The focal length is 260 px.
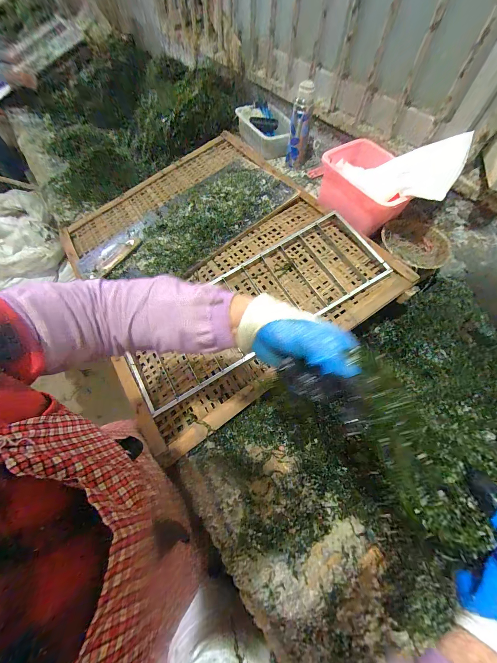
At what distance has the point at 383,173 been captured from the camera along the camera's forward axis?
0.746m

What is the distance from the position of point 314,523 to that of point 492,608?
36.0 centimetres

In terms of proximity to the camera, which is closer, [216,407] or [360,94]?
[216,407]

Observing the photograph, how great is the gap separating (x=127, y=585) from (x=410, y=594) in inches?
22.09

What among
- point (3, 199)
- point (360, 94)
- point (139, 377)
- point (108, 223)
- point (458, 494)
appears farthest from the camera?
point (3, 199)

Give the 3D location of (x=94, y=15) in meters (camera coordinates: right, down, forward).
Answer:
(-1.058, -2.173, 1.760)

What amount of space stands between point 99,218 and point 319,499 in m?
1.172

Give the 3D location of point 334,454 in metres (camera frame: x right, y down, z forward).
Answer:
(0.190, 0.271, 0.565)

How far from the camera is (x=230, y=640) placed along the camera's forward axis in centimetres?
64.0

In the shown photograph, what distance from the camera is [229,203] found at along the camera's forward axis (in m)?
0.844

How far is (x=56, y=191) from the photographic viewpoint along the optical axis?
3.883 feet

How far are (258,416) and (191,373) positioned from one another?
0.202 meters

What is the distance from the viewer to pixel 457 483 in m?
0.256

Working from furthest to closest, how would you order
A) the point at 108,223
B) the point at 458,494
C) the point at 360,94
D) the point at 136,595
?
1. the point at 108,223
2. the point at 360,94
3. the point at 458,494
4. the point at 136,595

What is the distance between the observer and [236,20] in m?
1.139

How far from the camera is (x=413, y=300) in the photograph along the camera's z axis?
0.824 metres

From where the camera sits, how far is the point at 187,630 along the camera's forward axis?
2.482 ft

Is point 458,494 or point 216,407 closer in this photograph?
point 458,494

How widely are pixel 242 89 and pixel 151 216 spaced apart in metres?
0.874

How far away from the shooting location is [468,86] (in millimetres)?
632

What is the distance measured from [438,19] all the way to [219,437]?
1.091m

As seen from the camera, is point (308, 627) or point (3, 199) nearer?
point (308, 627)

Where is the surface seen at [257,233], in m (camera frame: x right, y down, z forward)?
(0.027, -0.304, 0.797)
